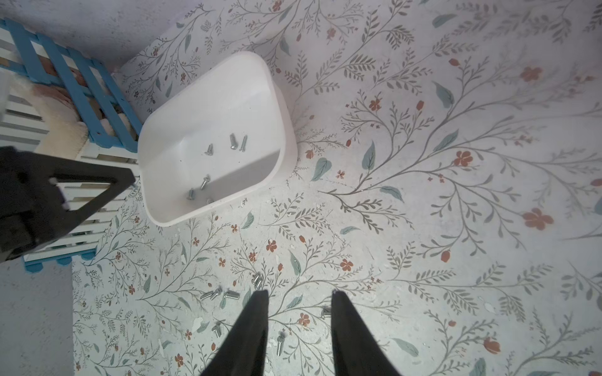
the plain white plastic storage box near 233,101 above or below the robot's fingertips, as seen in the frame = Above
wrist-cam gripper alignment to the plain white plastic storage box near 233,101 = Left by 0.10 m and up by 0.05 m
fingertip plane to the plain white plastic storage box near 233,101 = 0.28 m
